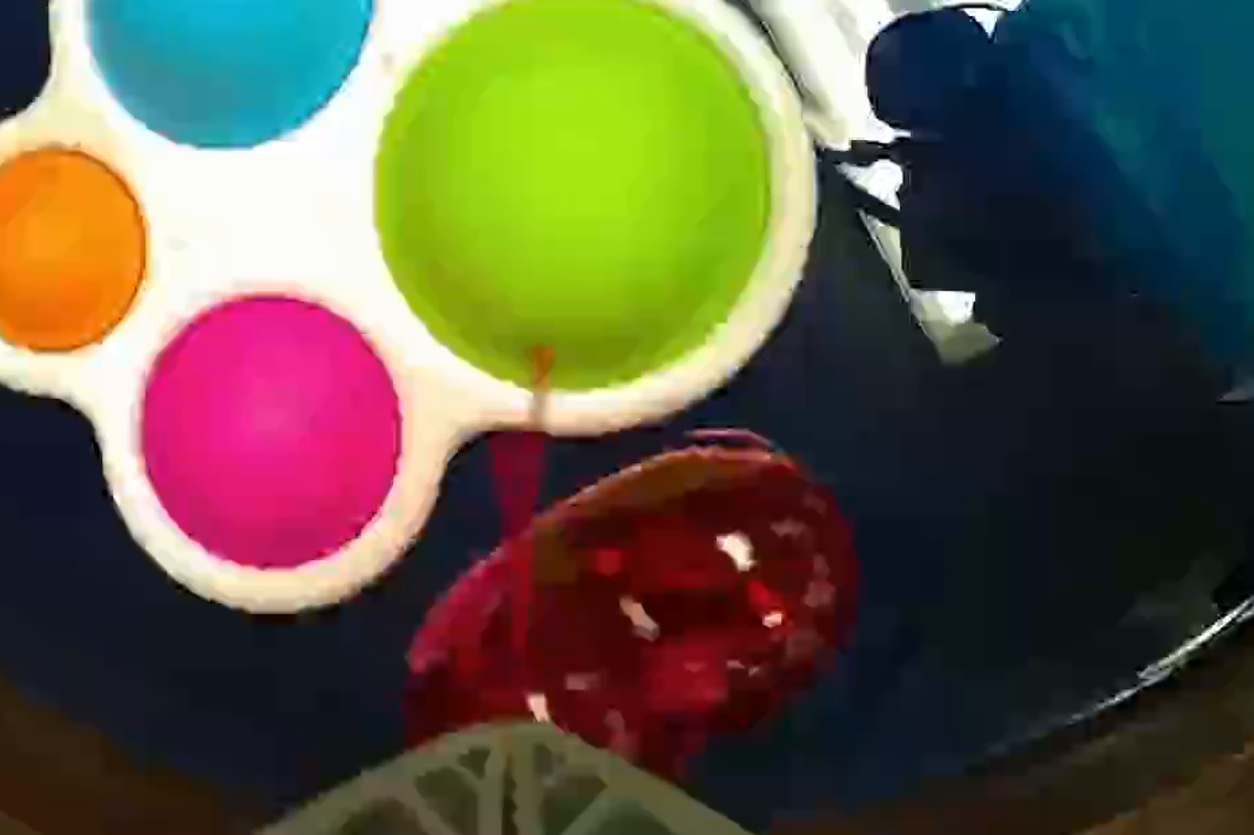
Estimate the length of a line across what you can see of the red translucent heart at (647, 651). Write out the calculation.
True size ~ 3.4 cm
Edges: (557, 506), (705, 744)
Apparent size = sqrt((705 - 557)**2 + (744 - 506)**2) = 280 px
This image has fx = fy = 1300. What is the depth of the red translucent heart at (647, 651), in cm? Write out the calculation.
Distance from the camera = focal length * true size / apparent size = 1300 * 3.4 / 280 = 15.8 cm
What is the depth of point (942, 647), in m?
0.20
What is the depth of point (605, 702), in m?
0.16
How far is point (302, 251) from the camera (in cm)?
20.4
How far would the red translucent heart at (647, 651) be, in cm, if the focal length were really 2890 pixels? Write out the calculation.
Distance from the camera = focal length * true size / apparent size = 2890 * 3.4 / 280 = 35.1 cm
